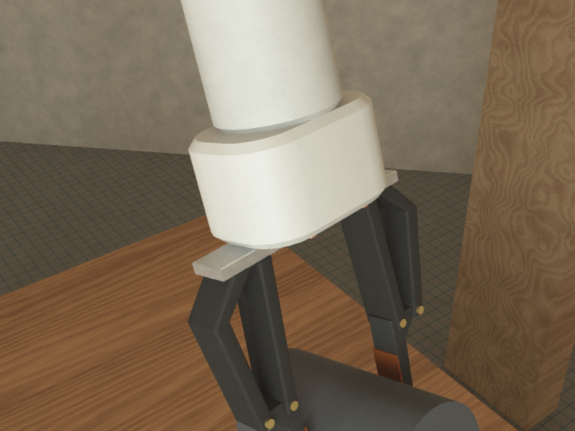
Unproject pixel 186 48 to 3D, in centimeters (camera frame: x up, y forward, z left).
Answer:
(58.4, 273.9, 35.3)

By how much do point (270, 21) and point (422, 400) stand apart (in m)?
0.185

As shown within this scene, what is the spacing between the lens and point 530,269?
1671 mm

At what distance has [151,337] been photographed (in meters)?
1.011

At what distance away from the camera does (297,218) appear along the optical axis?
32.0 cm

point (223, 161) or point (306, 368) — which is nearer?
point (223, 161)

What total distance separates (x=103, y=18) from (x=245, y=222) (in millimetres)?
2572

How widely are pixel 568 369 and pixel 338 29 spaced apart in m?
1.302

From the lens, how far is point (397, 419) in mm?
355

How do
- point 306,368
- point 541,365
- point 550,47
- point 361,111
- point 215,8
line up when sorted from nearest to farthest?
1. point 215,8
2. point 361,111
3. point 306,368
4. point 550,47
5. point 541,365

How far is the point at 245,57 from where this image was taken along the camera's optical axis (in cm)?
30.8

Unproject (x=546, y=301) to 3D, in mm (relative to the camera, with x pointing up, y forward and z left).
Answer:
(-182, 1663, -550)

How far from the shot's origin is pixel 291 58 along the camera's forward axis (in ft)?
1.017

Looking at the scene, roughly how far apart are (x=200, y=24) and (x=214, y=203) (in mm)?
74

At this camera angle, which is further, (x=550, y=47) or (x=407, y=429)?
(x=550, y=47)

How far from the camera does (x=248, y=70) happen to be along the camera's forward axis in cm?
31.0

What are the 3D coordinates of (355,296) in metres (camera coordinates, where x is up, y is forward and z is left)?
(-0.236, 2.283, -0.198)

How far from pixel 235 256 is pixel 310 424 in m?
0.105

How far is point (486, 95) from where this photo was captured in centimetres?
160.2

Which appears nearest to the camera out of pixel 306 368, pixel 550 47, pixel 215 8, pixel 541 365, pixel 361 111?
pixel 215 8

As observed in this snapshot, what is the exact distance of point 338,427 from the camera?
1.212 ft

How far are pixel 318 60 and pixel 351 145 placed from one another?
40mm

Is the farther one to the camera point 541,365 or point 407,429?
point 541,365
